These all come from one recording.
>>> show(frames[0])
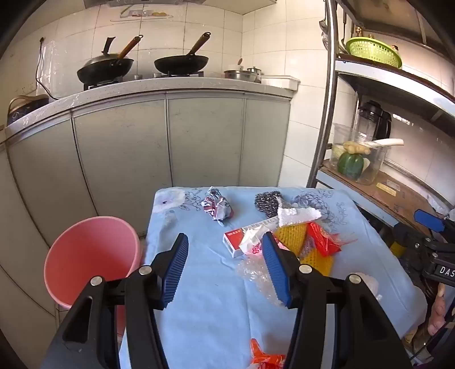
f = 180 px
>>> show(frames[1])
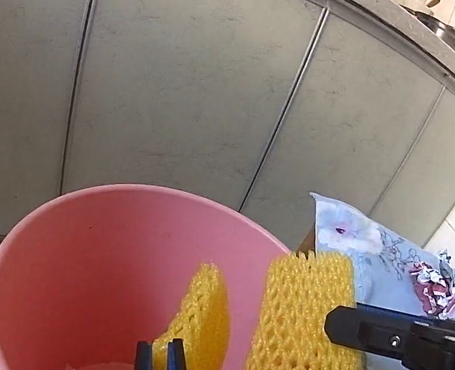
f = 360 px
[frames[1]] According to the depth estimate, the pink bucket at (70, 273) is 26 centimeters from the camera.
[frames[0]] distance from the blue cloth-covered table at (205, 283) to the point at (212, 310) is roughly 5 centimeters
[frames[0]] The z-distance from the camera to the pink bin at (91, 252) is 31 centimeters.
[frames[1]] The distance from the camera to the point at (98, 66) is 57 centimeters.
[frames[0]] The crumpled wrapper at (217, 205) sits 32 centimeters from the camera.
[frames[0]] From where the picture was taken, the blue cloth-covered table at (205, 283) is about 23 centimeters away.
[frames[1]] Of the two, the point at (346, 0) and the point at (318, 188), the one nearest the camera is the point at (346, 0).
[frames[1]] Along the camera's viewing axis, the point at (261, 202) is 85 centimeters out.
